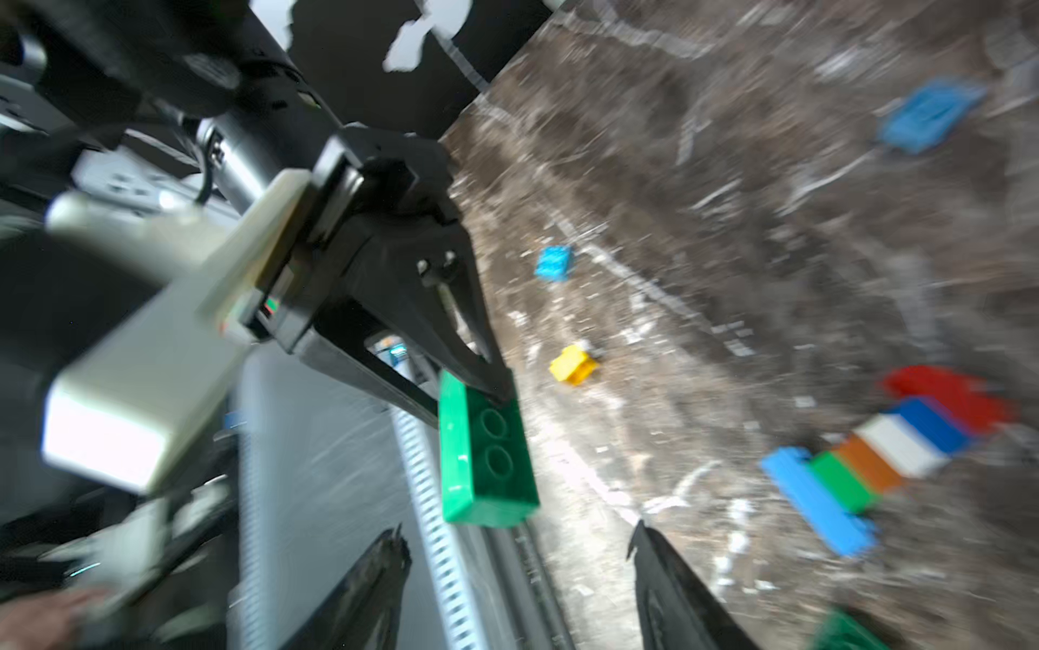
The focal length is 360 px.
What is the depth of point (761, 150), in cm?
34.9
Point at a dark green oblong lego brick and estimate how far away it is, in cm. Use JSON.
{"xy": [853, 495], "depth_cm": 23.1}
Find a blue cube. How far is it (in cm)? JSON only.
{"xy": [553, 265], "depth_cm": 41.3}
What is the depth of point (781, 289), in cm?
30.9
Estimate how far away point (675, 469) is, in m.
0.313
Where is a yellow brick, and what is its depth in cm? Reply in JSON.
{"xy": [571, 369], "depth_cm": 35.5}
